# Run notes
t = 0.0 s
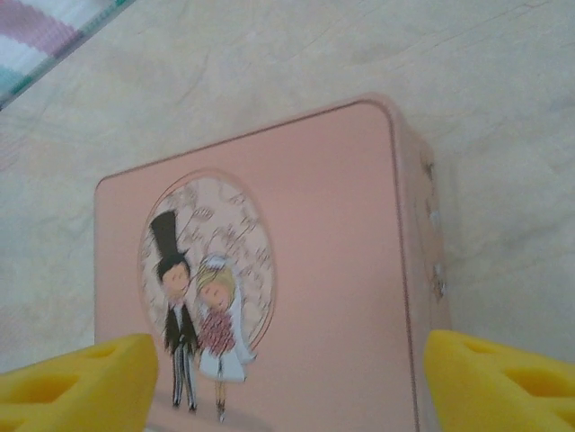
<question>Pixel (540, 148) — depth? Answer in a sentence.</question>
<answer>That's 190 mm.</answer>
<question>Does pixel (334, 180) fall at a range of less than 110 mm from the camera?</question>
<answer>No</answer>
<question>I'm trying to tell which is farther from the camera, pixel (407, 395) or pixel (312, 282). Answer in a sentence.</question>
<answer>Pixel (312, 282) is the more distant one.</answer>
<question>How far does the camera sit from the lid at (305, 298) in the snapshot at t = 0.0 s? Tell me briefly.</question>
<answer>Depth: 168 mm.</answer>
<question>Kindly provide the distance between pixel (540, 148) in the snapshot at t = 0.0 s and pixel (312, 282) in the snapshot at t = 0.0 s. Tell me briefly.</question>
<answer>About 146 mm.</answer>
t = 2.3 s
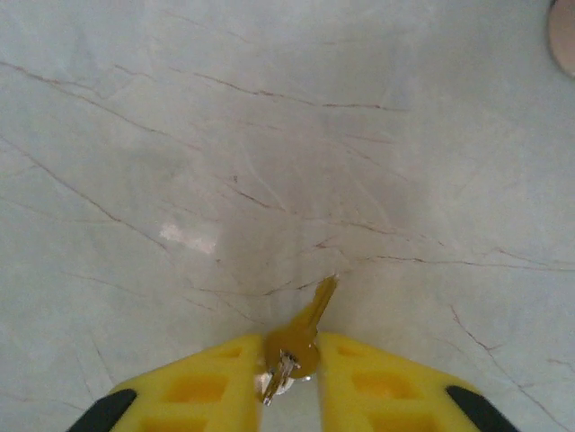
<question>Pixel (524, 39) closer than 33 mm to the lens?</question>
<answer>No</answer>
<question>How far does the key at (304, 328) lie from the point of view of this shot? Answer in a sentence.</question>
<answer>It's 89 mm away.</answer>
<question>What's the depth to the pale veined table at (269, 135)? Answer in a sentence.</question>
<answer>The camera is 76 mm from the pale veined table at (269, 135).</answer>
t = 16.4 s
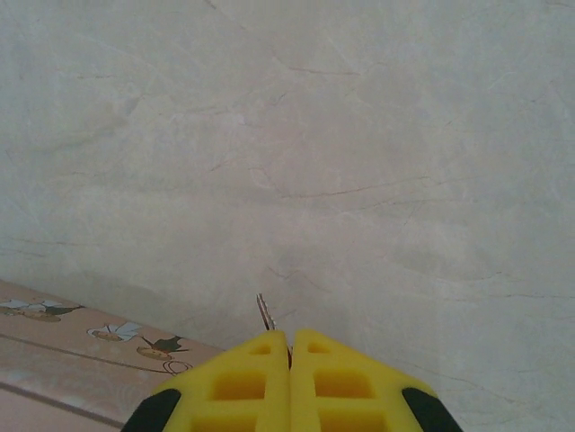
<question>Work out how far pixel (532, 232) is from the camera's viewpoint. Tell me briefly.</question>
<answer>172 mm, roughly.</answer>
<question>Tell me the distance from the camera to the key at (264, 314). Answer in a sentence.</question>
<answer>It's roughly 170 mm from the lens.</answer>
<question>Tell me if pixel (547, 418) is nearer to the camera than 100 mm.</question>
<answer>No</answer>
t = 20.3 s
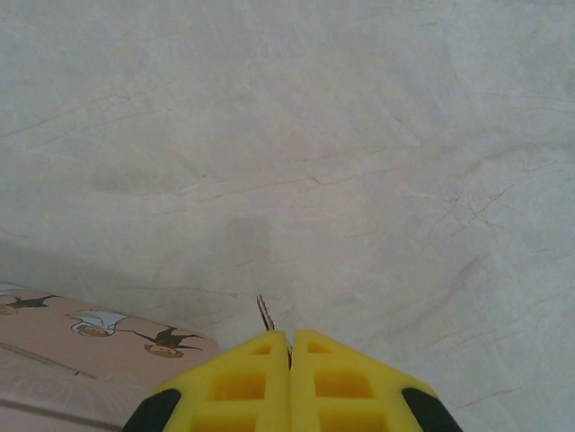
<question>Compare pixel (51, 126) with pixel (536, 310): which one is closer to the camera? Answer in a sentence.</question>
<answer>Pixel (51, 126) is the nearer one.</answer>
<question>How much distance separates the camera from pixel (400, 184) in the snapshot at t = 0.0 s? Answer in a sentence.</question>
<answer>It's about 146 mm away.</answer>
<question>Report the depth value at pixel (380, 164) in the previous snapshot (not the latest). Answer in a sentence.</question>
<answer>It's about 179 mm away.</answer>
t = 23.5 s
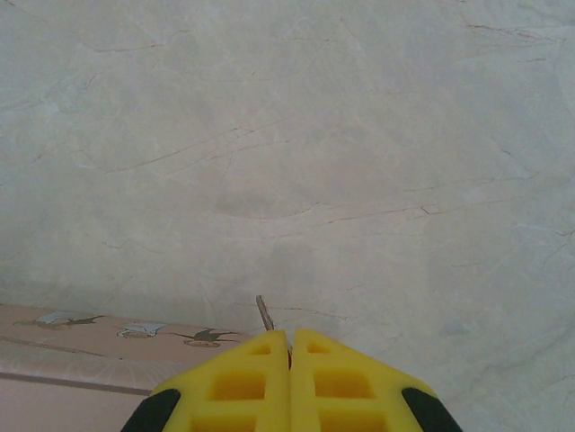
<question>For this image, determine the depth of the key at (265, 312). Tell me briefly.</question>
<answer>173 mm.</answer>
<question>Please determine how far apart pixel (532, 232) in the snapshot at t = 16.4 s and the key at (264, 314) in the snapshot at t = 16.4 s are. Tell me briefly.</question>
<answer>Best guess: 138 mm.</answer>
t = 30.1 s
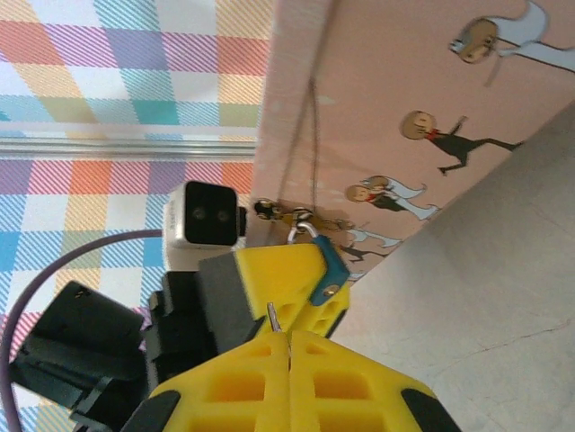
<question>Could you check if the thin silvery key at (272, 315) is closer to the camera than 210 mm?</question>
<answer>Yes</answer>
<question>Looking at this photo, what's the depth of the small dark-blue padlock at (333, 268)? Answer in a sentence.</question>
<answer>I'd say 159 mm.</answer>
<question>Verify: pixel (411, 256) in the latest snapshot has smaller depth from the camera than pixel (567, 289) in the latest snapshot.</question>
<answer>No</answer>
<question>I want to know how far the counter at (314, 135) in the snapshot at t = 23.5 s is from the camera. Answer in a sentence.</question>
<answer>I'd say 186 mm.</answer>
